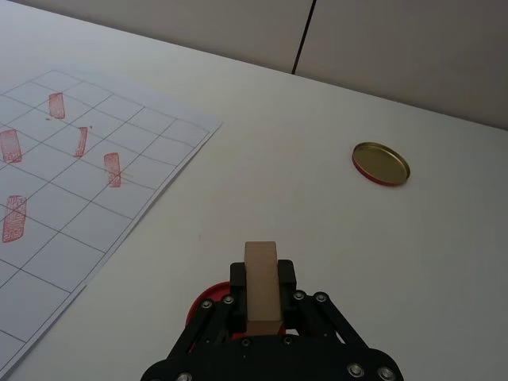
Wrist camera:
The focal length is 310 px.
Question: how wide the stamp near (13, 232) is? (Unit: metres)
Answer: 0.015 metres.

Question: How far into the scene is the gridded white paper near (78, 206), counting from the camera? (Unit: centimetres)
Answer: 26.0 centimetres.

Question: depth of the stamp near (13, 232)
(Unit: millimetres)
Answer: 237 millimetres.

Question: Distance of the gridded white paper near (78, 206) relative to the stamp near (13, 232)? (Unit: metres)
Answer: 0.048 metres.

